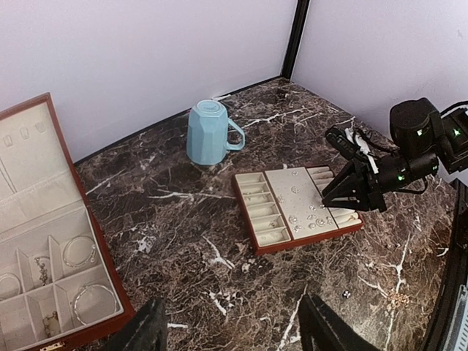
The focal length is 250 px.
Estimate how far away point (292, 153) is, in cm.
55.1
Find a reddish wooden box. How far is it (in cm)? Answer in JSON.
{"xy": [44, 205], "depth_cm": 30.2}
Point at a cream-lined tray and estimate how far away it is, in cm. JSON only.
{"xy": [287, 216], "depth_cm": 40.3}
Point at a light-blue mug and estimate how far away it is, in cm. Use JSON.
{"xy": [208, 146], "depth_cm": 46.3}
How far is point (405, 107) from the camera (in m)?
0.280
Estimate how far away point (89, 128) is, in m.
0.461
